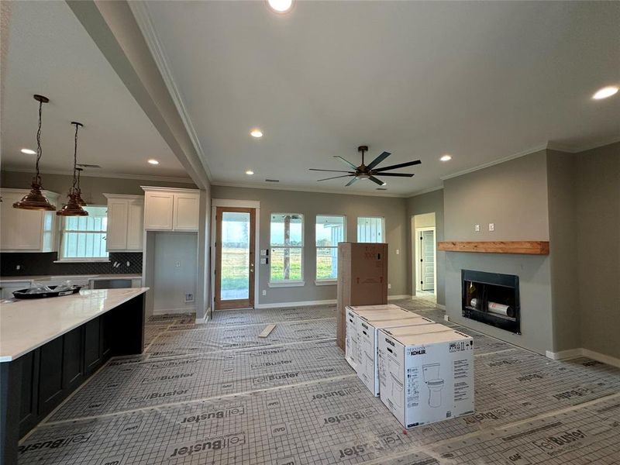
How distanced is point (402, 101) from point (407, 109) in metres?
0.18

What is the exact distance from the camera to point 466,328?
4.43 m

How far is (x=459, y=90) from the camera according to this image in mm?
2271

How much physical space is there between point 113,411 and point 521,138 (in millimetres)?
5173

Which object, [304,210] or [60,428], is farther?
[304,210]

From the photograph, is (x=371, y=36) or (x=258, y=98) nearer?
(x=371, y=36)

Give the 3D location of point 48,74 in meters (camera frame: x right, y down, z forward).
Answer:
(-2.14, -1.29, 2.15)

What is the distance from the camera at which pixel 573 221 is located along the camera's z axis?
345 cm

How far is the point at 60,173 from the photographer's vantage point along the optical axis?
186 inches

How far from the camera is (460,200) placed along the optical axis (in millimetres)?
4590

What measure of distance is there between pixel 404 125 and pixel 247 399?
3231mm

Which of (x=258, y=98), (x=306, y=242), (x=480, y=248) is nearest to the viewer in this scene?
(x=258, y=98)

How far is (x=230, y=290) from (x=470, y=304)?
4508 mm

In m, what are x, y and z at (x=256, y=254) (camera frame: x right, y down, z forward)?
(-1.15, 0.47, 5.63)

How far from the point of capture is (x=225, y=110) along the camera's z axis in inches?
104

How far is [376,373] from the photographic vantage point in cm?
245

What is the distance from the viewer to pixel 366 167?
332 cm

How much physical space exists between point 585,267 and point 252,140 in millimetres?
4597

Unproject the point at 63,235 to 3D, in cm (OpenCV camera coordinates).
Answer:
(-443, 5, 473)

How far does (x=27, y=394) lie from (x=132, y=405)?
736 millimetres

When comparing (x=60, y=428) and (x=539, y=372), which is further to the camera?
(x=539, y=372)

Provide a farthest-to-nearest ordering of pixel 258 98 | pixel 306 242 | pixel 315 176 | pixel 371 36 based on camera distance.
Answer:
pixel 306 242 → pixel 315 176 → pixel 258 98 → pixel 371 36

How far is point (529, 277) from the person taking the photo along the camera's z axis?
11.6 feet
